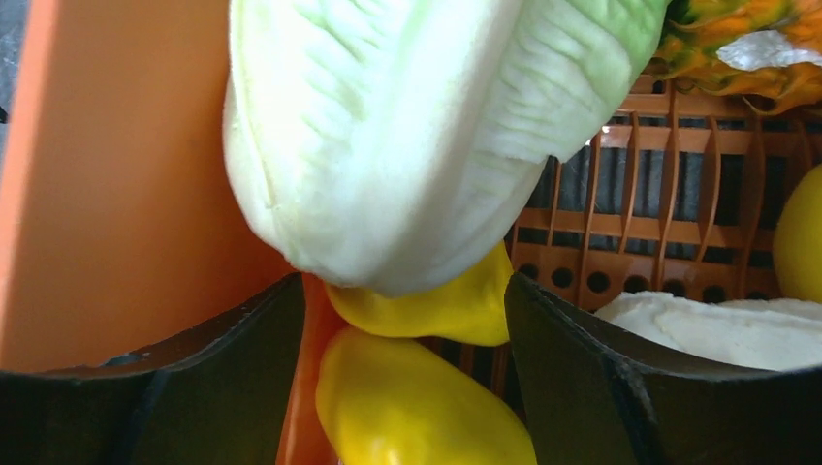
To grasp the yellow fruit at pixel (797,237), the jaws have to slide right.
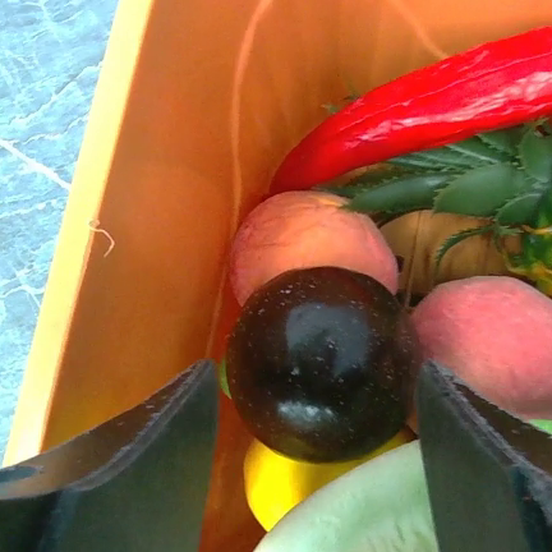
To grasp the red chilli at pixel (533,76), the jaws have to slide right.
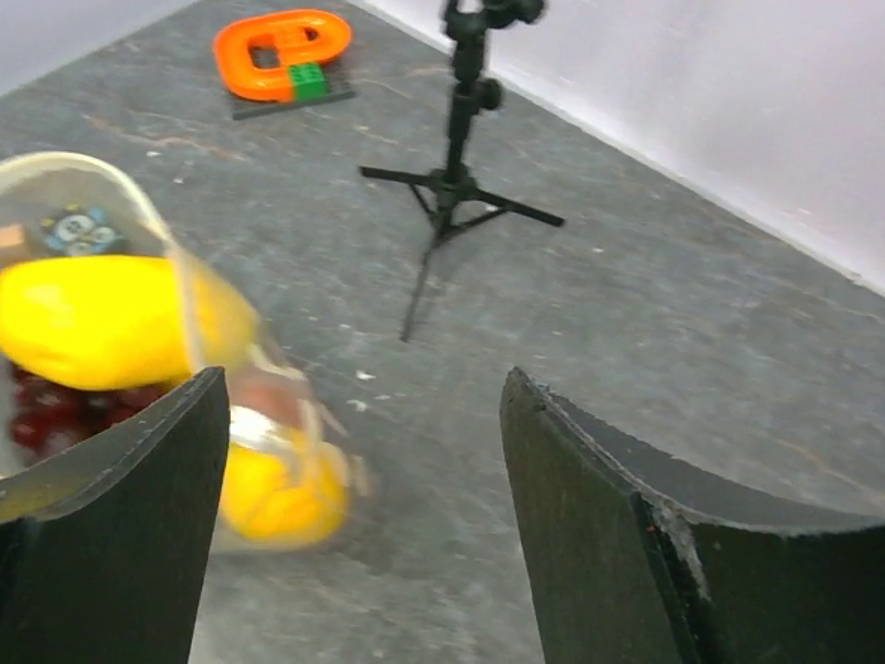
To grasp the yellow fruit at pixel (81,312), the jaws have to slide left.
